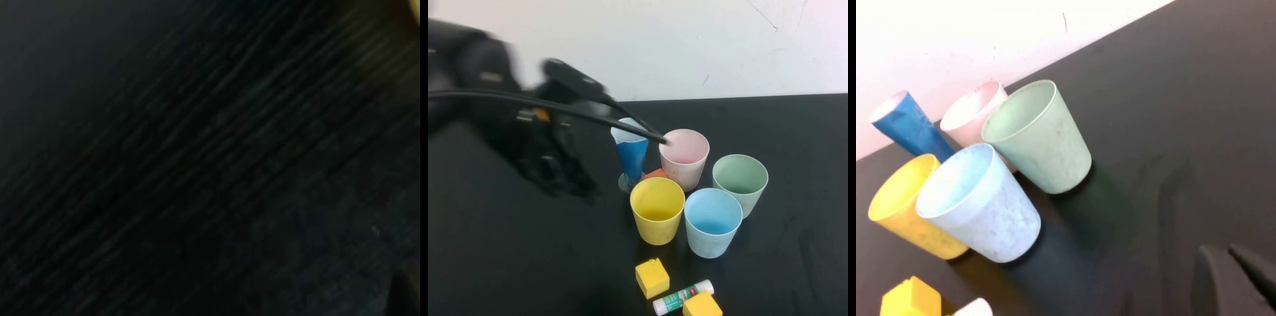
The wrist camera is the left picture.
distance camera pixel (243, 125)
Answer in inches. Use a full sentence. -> The range from the camera to pixel (243, 125) is 10.7 in.
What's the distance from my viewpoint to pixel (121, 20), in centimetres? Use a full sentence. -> The depth of pixel (121, 20) is 27.6 cm.
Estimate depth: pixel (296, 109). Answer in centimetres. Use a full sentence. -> Pixel (296, 109) is at a depth of 27.1 cm.
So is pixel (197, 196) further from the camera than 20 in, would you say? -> No.
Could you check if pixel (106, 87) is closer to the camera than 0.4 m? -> Yes.
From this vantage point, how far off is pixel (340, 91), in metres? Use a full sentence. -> The camera is separated from pixel (340, 91) by 0.270 m.
